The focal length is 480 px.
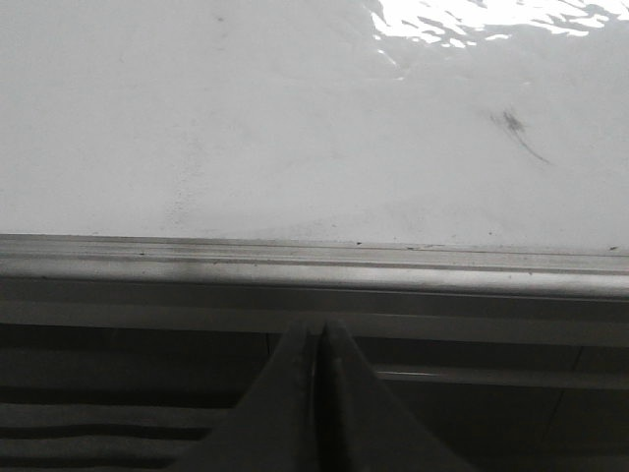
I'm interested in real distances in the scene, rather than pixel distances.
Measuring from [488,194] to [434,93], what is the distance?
0.171 ft

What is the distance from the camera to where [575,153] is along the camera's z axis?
0.713 ft

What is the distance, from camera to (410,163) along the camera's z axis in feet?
0.727

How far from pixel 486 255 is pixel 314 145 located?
0.092 metres

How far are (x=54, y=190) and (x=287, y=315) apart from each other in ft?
0.408

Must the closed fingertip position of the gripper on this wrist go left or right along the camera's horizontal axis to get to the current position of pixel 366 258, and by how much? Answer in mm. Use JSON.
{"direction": "right", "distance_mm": 23}

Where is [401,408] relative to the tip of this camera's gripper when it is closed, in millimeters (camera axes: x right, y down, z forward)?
(14, -2, -38)

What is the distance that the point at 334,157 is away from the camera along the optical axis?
0.224 metres

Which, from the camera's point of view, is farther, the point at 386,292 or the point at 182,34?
the point at 182,34

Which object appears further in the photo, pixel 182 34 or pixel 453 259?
pixel 182 34

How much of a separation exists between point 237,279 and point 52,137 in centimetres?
11.3

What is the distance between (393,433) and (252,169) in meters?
0.170

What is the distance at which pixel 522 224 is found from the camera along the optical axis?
0.216 metres

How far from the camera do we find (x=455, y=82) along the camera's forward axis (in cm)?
22.5

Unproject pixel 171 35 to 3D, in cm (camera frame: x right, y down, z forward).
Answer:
(-6.9, -8.7, 23.5)

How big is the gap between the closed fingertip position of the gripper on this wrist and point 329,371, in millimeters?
27

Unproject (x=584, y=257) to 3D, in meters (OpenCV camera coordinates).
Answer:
(0.117, 0.018, 0.213)

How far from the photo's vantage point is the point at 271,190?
0.224 m

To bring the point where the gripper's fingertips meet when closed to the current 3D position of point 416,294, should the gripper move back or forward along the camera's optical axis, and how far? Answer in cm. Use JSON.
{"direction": "forward", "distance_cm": 9.8}

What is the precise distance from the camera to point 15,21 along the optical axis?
9.46 inches

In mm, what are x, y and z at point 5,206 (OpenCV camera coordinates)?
(-146, -5, 231)

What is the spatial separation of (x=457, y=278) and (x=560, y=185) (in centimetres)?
6.2

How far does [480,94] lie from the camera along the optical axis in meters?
0.223

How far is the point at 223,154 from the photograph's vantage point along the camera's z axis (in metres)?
0.228
